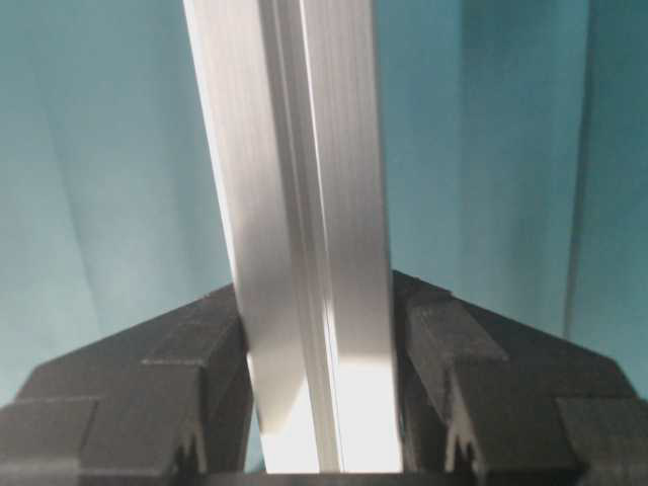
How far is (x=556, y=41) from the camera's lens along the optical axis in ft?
1.263

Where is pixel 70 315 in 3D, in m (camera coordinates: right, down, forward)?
(-0.176, 0.043, 0.461)

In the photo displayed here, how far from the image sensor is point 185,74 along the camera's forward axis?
0.397m

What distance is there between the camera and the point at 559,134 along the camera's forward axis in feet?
1.336

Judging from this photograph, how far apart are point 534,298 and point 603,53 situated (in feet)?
0.541

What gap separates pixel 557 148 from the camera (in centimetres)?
41.1

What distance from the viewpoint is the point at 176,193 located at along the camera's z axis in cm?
42.6

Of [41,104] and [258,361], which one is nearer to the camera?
[258,361]

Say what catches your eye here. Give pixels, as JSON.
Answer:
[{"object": "rail", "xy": [295, 133]}]

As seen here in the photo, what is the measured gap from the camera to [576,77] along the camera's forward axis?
15.44 inches

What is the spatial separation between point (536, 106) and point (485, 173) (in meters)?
0.050

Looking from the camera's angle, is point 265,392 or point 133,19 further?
point 133,19

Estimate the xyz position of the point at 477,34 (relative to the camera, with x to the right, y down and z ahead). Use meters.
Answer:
(0.091, -0.128, 0.387)

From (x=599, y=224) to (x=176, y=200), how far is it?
27.5cm

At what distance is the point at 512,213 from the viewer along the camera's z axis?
431 millimetres

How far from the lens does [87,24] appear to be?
1.255ft
